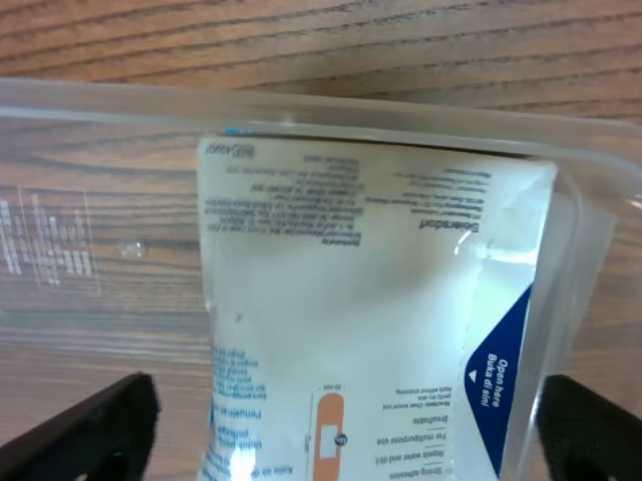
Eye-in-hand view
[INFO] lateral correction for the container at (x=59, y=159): 0.118 metres left
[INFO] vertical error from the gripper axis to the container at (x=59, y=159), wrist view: 0.027 metres up
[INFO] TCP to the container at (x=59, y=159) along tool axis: 0.105 metres
